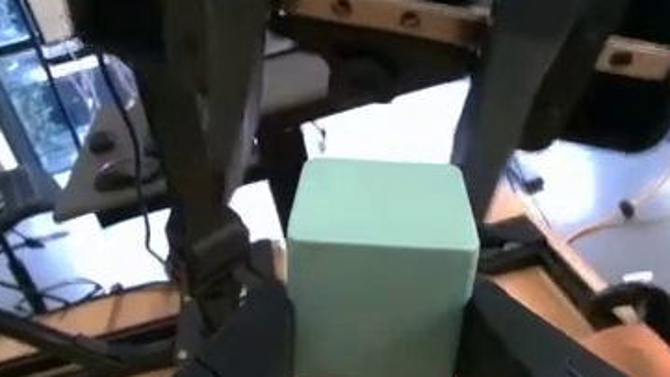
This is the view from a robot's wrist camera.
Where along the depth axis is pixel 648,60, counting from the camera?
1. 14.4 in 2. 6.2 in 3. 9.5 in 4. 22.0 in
2.

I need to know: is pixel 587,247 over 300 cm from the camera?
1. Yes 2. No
2.

